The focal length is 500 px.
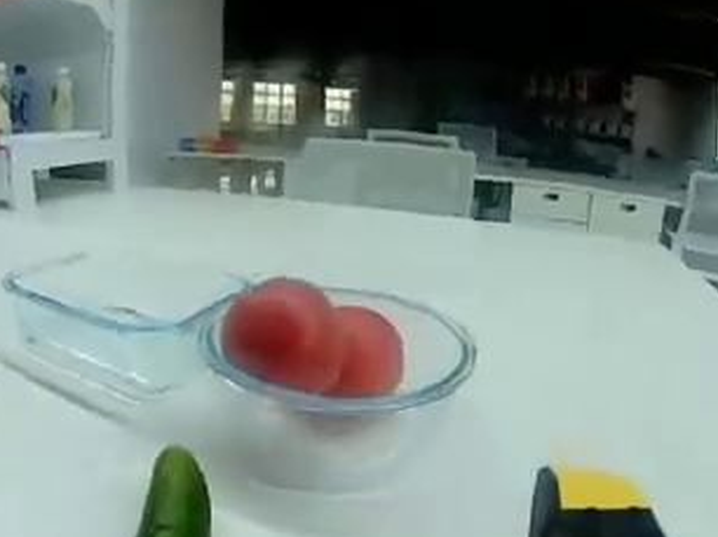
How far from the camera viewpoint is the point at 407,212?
1.185 m

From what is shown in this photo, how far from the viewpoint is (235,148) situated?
2.927 m

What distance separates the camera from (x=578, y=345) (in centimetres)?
46.7

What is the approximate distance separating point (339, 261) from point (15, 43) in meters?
1.230

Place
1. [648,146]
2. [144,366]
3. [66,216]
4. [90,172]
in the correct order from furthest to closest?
[648,146], [90,172], [66,216], [144,366]

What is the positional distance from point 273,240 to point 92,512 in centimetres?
61.2

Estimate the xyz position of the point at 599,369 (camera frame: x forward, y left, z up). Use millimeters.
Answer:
(419, -229, -94)

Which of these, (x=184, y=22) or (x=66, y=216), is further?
(x=184, y=22)

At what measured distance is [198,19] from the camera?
10.431ft

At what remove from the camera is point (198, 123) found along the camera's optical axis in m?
3.360

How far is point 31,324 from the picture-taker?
34.2 cm

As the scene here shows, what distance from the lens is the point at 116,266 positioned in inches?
17.03

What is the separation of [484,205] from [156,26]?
2336 millimetres

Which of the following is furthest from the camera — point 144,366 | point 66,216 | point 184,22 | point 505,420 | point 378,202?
point 184,22

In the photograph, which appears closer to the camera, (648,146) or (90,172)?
(90,172)

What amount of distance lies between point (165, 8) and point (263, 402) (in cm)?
331.8

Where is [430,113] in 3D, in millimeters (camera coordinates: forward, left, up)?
(3773, -603, 1200)

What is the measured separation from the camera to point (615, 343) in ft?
1.561

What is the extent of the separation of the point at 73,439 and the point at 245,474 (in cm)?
10.8

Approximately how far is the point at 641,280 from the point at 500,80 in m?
3.329

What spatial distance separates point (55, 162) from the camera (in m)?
0.974

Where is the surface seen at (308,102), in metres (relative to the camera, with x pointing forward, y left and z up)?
(3.865, 0.378, 1.354)

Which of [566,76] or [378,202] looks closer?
[378,202]
